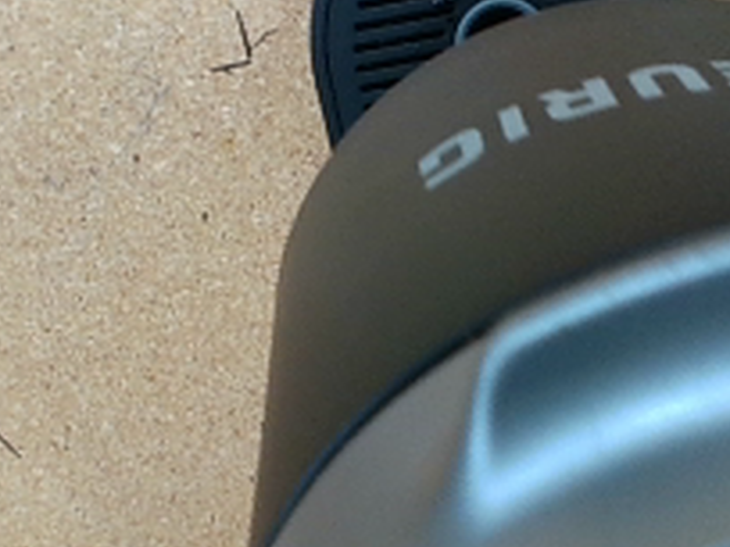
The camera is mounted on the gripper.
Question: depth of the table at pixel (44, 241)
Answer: Approximately 40.2 cm.

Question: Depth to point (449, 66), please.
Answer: It's 16.1 cm away.

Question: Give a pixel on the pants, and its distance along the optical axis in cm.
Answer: I'd need a view that shows the pants, and this one doesn't.

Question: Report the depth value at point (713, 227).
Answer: Roughly 10.2 cm.

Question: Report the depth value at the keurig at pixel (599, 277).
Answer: I'd estimate 10.3 cm.

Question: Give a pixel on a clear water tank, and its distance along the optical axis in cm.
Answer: This photo doesn't show any clear water tank.

